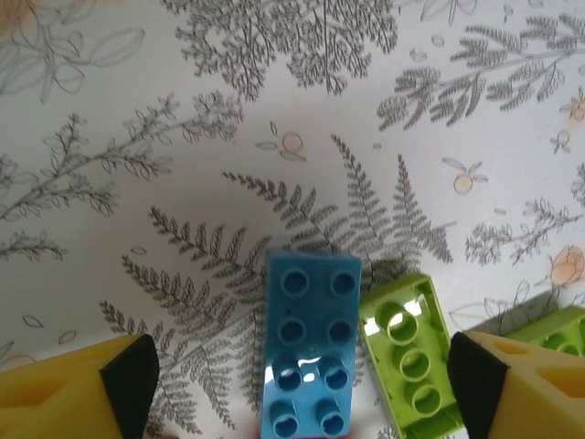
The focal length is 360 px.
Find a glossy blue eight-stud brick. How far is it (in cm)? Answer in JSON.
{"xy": [311, 338], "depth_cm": 12.1}
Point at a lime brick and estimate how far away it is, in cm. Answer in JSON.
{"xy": [407, 361], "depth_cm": 14.0}
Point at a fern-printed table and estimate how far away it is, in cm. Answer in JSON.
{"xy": [183, 137], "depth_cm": 12.7}
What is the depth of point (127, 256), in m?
0.126
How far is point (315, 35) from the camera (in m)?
0.132
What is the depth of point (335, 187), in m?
0.138
